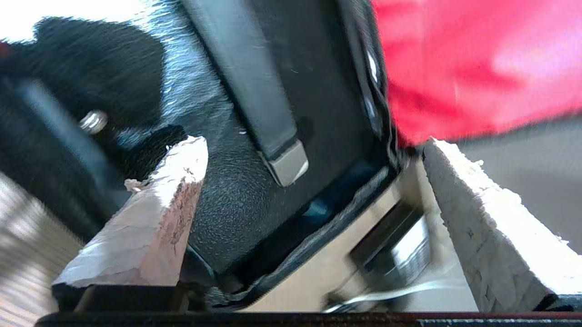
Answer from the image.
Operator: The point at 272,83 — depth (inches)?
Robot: about 6.6 inches
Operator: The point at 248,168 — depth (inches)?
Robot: about 7.5 inches
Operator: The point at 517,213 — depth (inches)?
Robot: about 3.4 inches
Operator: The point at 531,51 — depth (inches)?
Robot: about 7.7 inches
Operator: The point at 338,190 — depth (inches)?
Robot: about 9.5 inches
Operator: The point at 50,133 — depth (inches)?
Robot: about 5.1 inches
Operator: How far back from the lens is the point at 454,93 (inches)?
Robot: about 8.7 inches
